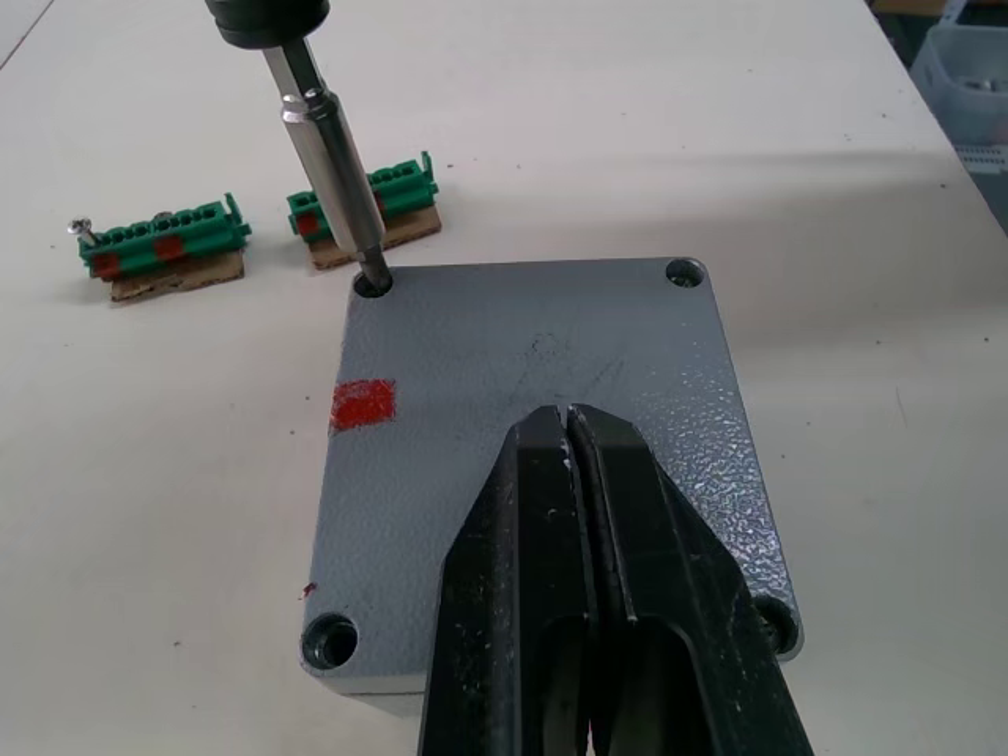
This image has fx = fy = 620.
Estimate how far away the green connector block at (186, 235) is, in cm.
18.8
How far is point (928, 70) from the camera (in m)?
1.035
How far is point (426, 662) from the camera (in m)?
0.085
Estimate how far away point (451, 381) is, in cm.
11.0
